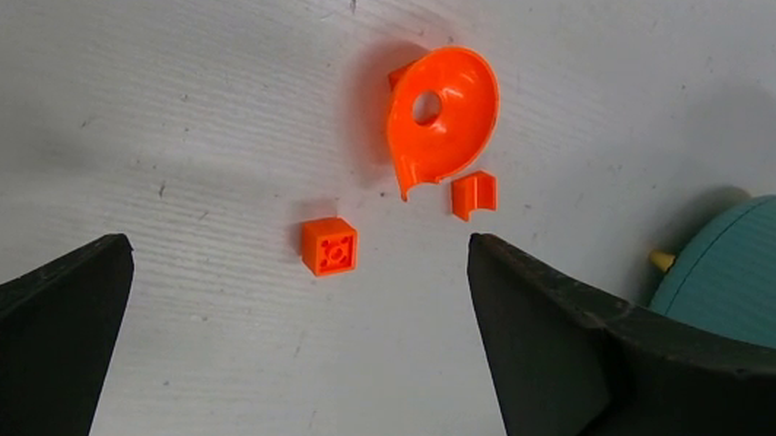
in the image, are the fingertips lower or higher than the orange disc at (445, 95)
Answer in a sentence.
The fingertips are lower in the image.
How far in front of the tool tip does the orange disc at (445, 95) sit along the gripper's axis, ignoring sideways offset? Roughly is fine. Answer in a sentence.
Looking down the gripper's axis, the fingertips are behind the orange disc at (445, 95) by 7 cm.
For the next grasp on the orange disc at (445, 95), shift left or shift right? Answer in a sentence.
Relative to my fingers, the orange disc at (445, 95) is on my right.
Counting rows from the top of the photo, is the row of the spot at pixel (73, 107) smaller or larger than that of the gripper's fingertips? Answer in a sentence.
The row number is smaller for the spot at pixel (73, 107).
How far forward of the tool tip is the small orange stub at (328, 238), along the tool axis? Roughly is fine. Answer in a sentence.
The axial distance from the jaws to the small orange stub at (328, 238) is 3 cm.
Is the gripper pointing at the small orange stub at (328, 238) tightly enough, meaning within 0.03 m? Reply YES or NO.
NO
